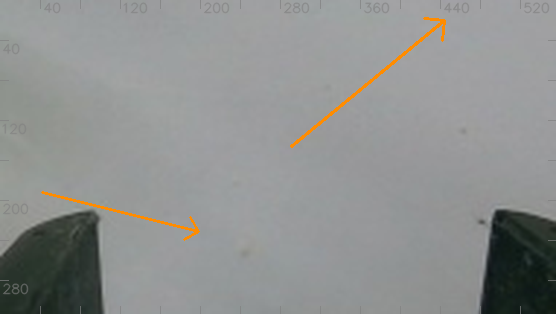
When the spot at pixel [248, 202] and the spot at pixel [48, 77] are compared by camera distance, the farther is the spot at pixel [48, 77].
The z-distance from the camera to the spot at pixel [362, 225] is 18.4 cm.
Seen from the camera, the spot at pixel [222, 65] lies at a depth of 24.2 cm.
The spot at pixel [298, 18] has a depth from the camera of 25.7 cm.
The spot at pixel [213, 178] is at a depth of 20.3 cm.
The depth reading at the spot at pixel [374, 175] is 19.7 cm.
